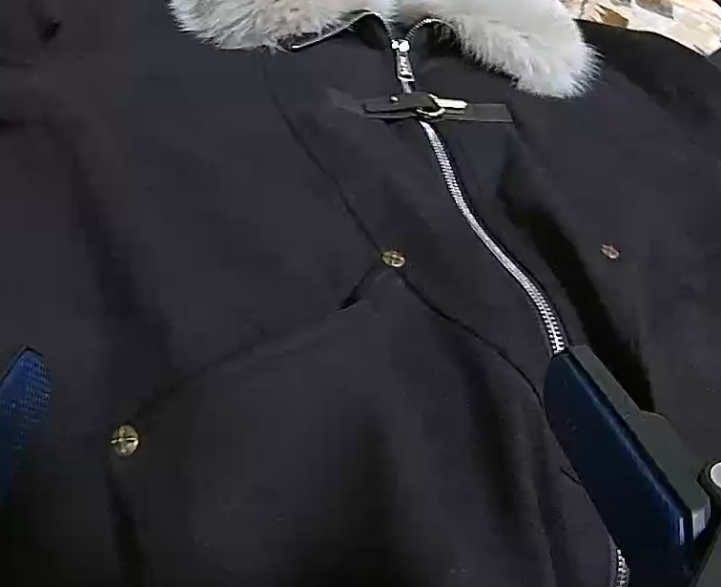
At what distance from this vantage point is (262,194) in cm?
23.8

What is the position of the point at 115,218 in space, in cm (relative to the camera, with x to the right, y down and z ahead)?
(-8.8, -2.5, 19.7)

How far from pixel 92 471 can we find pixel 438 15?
0.36 m

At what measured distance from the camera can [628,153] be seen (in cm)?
35.2

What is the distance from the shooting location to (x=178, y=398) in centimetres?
16.4

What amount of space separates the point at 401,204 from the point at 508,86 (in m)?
0.18

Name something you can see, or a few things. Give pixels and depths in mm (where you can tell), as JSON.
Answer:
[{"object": "black coat", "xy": [265, 212], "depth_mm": 228}, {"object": "zipper", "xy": [484, 241]}]

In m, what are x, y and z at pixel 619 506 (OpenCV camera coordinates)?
(0.043, 0.037, 0.087)

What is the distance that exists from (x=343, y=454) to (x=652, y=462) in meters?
0.10

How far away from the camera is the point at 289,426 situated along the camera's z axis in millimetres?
165

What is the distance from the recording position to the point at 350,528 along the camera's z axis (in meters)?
0.15

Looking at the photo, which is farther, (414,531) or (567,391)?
(414,531)

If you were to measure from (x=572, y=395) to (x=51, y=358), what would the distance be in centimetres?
14.8

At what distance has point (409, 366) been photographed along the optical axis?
0.20m

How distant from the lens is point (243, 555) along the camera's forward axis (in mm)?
141

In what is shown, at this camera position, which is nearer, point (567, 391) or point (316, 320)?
point (567, 391)

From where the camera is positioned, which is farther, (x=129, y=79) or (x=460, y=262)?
(x=129, y=79)

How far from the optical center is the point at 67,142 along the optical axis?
210mm
